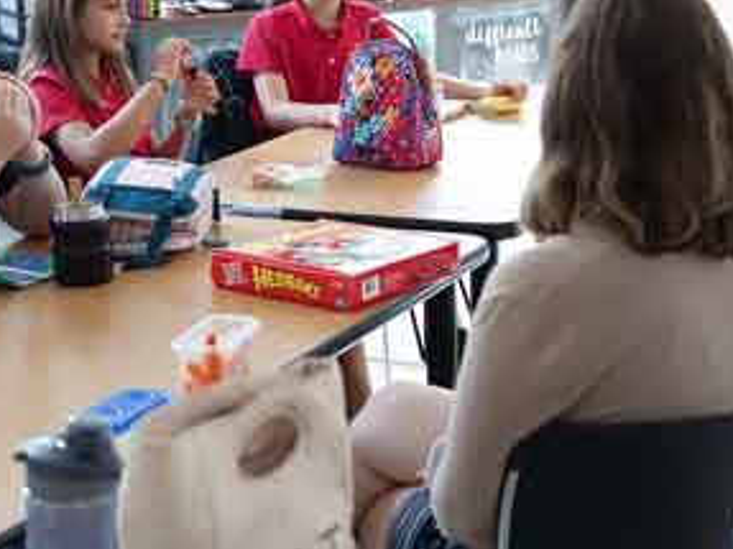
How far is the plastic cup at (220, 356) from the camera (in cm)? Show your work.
Endpoints: (171, 344), (253, 344)
Real span ≈ 10.6 cm
Apparent span = 253 − 171 = 82 px
Focal length ≈ 1760 px
Distance from the camera = focal length × real span / apparent span = 1760 × 10.6 / 82 = 227.5 cm
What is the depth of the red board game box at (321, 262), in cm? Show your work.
Endpoints: (213, 251), (452, 273)
Real span ≈ 36.2 cm
Apparent span = √((452 − 213)² + (273 − 251)²) = 240 px
Distance from the camera = focal length × real span / apparent span = 1760 × 36.2 / 240 = 265.5 cm
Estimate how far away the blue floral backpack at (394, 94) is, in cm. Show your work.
Endpoints: (385, 17), (385, 170)
Real span ≈ 31.0 cm
Apparent span = 170 − 17 = 153 px
Distance from the camera = focal length × real span / apparent span = 1760 × 31.0 / 153 = 356.6 cm
